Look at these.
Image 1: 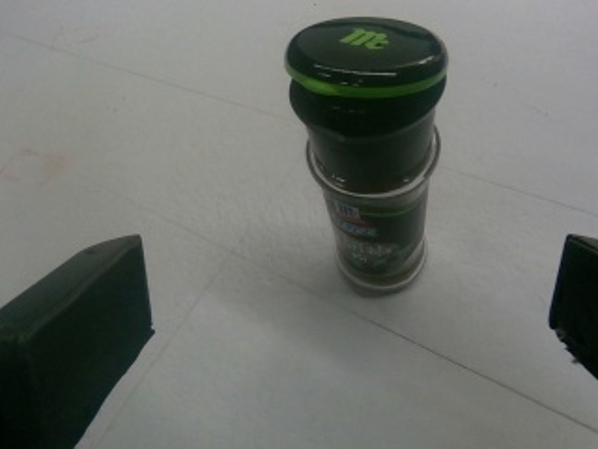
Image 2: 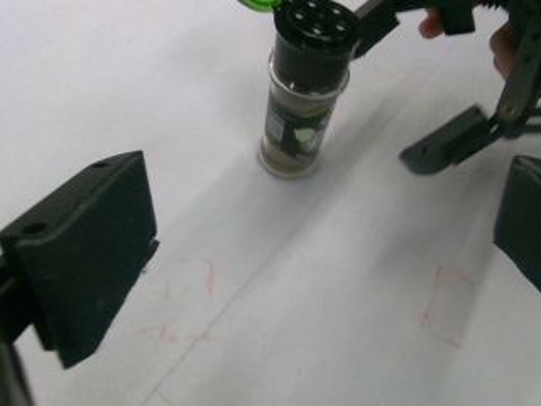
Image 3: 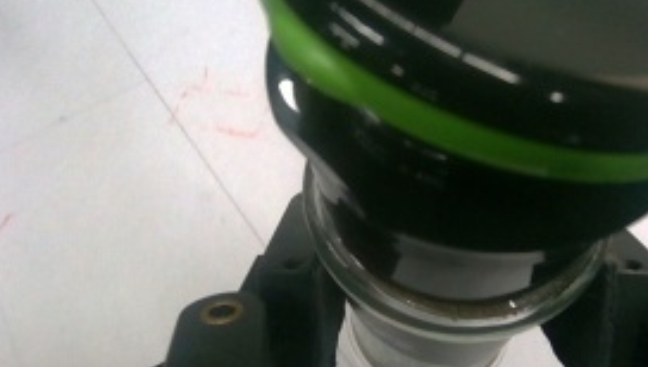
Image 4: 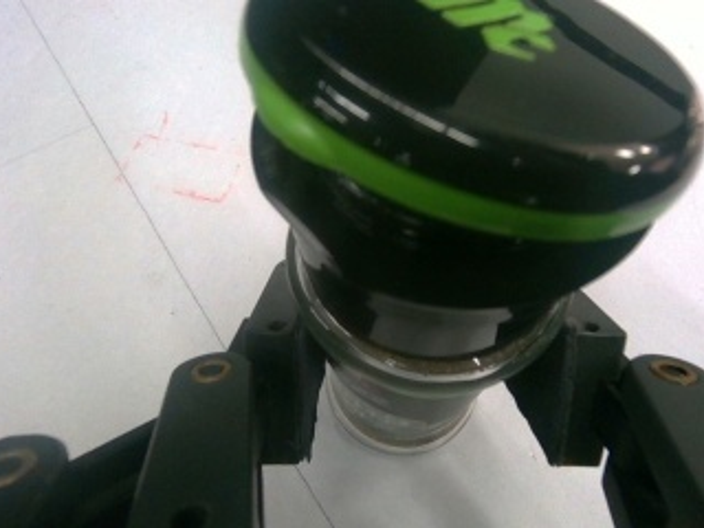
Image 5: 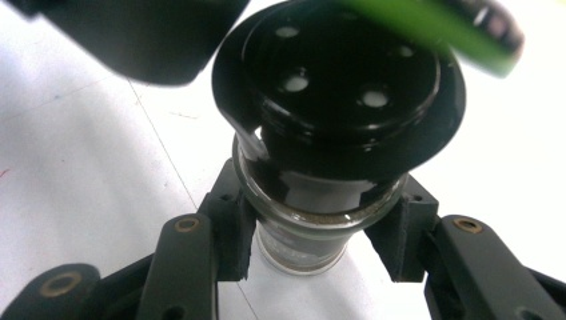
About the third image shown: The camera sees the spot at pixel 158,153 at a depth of 9.4 inches.
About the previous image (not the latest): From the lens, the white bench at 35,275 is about 6.3 inches away.
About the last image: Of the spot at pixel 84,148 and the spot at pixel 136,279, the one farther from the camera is the spot at pixel 84,148.
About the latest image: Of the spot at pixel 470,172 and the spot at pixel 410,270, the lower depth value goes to the spot at pixel 410,270.
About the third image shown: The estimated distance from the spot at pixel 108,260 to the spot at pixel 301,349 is 6.3 inches.
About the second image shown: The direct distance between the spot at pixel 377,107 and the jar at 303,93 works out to 5.1 inches.
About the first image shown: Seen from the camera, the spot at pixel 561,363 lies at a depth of 6.1 inches.
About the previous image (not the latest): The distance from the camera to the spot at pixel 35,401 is 5.5 inches.
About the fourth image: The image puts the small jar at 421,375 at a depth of 2.6 inches.
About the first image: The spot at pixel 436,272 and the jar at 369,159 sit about 3.7 inches from each other.
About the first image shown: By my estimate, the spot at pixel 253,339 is 7.3 inches from the camera.
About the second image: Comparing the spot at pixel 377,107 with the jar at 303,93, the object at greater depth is the spot at pixel 377,107.
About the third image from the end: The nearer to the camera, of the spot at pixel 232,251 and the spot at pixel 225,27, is the spot at pixel 232,251.
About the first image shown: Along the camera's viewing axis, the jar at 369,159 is 4.4 inches out.
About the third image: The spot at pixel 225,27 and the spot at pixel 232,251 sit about 5.2 inches from each other.
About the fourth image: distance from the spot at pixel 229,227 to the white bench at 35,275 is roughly 2.5 inches
